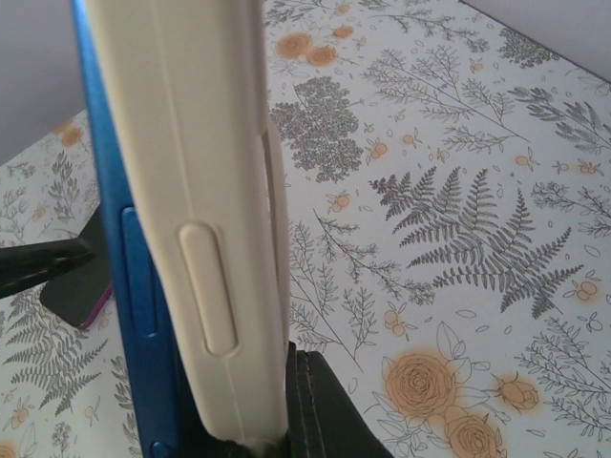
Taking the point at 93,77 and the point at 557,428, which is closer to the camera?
the point at 93,77

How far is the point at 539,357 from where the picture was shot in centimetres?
26.7

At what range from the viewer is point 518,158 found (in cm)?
33.2

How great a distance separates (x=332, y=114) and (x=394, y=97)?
0.058 meters

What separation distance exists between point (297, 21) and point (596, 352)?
421 mm

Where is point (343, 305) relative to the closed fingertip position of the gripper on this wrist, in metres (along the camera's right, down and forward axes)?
(0.034, 0.023, 0.215)

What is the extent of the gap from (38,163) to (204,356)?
0.533 metres

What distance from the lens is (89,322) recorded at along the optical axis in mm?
348

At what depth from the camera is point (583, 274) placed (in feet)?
0.931

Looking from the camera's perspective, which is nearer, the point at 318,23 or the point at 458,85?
the point at 458,85

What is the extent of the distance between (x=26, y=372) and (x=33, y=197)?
0.202 meters

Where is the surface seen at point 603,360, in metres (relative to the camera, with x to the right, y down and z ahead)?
(0.178, 0.079, 0.259)

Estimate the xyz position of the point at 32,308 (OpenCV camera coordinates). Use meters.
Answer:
(-0.264, 0.077, 0.373)

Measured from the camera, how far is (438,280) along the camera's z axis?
0.302m

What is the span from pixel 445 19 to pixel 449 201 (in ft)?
0.683

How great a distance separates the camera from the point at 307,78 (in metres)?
0.426

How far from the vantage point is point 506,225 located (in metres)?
0.310

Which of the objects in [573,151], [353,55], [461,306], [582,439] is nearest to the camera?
[582,439]

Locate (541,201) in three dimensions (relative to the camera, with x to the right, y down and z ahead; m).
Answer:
(0.171, -0.020, 0.312)

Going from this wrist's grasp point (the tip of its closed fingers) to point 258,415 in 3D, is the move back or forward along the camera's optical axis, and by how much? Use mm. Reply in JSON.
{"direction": "back", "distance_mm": 40}

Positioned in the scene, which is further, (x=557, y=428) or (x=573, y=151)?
(x=573, y=151)

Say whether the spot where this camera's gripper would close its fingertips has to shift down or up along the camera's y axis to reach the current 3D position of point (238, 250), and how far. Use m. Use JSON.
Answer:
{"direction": "up", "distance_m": 0.033}

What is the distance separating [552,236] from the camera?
0.982ft

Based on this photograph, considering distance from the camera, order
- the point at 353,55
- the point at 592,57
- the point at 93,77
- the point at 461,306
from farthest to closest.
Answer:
the point at 353,55 > the point at 592,57 > the point at 461,306 > the point at 93,77

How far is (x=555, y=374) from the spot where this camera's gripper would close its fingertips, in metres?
0.236

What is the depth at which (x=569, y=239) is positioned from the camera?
11.65 inches

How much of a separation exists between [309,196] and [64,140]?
33.0cm
